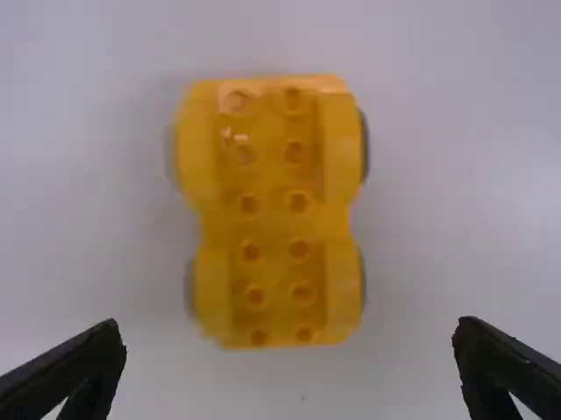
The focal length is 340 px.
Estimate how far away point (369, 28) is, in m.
0.123
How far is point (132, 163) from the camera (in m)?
0.131
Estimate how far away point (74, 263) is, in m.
0.140
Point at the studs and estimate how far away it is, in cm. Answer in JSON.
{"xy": [298, 249], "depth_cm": 11.7}
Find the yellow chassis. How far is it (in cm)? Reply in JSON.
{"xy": [273, 220], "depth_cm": 11.4}
